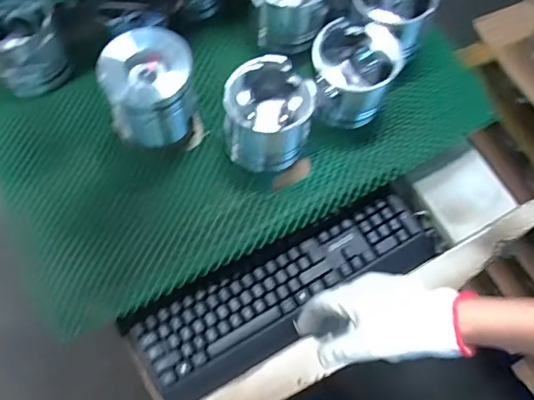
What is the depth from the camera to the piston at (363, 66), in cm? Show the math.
Opposite edges: (346, 17), (346, 129)
Physical span parallel to the image plane ≈ 15.3 cm
Apparent span = 129 − 17 = 112 px
Focal length ≈ 510 px
Distance from the camera = focal length × physical span ÷ apparent span = 510 × 15.3 ÷ 112 = 69.7 cm
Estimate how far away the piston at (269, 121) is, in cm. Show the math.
Opposite edges: (269, 54), (269, 173)
Physical span parallel to the image plane ≈ 15.7 cm
Apparent span = 173 − 54 = 119 px
Distance from the camera = focal length × physical span ÷ apparent span = 510 × 15.7 ÷ 119 = 67.3 cm
